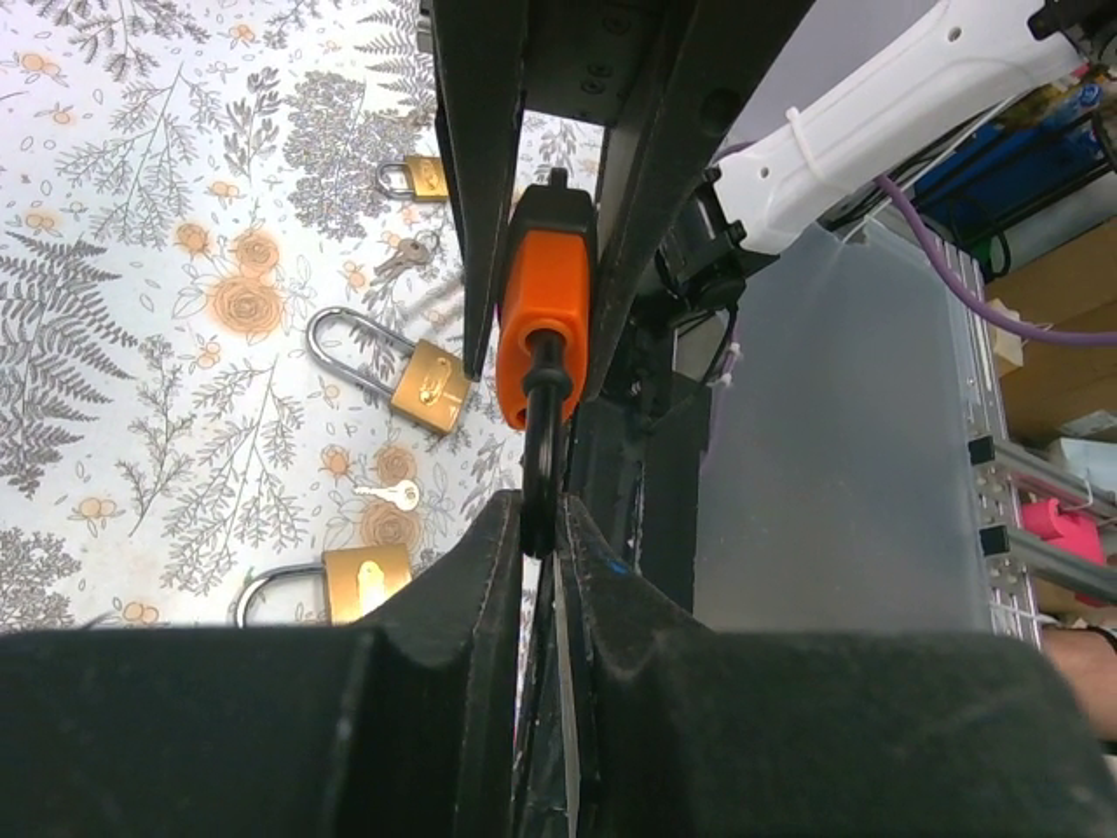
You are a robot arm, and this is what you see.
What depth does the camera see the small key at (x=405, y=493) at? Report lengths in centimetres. 44.8 centimetres.
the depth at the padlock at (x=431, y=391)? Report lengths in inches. 18.3 inches.
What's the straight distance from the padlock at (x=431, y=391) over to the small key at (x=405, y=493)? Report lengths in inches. 2.8 inches.
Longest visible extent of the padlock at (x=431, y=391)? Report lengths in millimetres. 114 millimetres.
